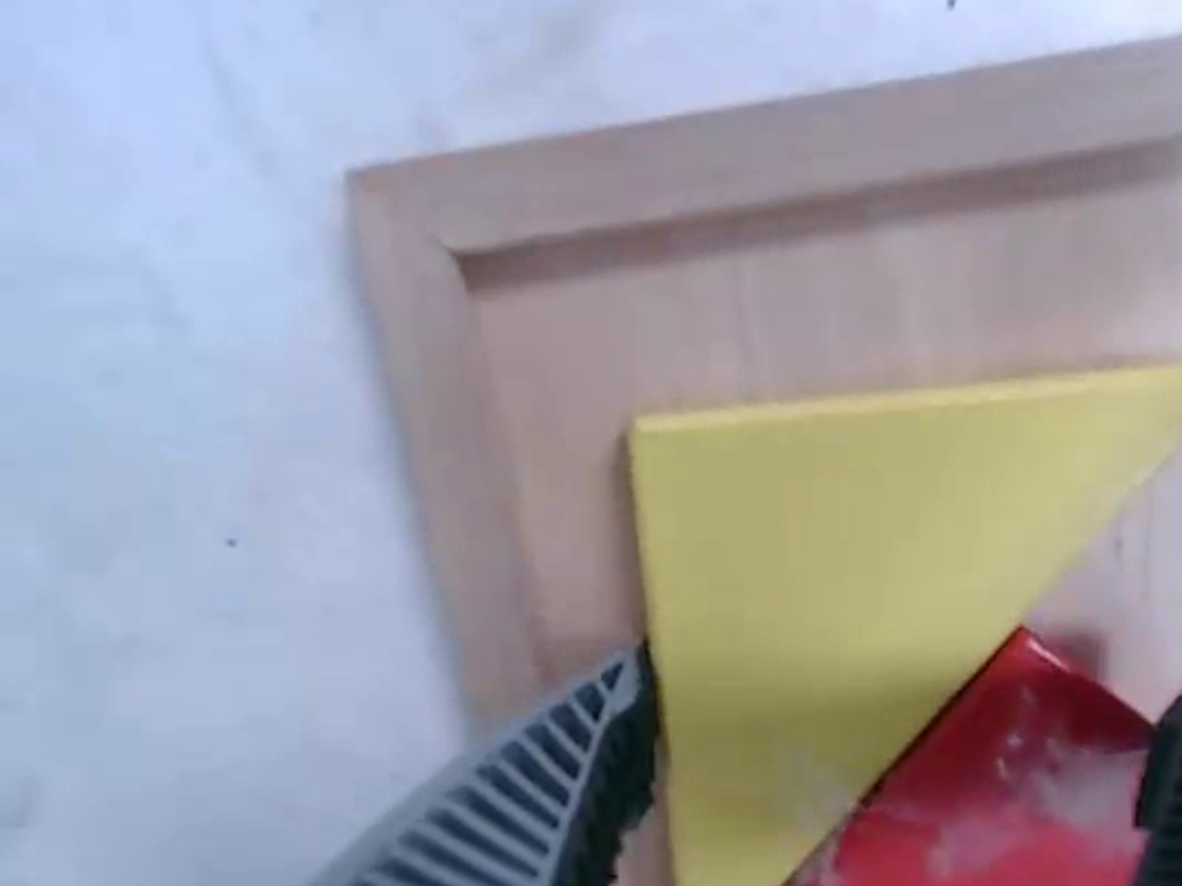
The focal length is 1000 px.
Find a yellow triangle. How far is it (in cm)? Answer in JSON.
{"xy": [847, 549], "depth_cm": 11.6}
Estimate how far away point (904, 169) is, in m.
0.114
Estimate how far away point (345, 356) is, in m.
0.113
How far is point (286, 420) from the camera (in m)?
0.114
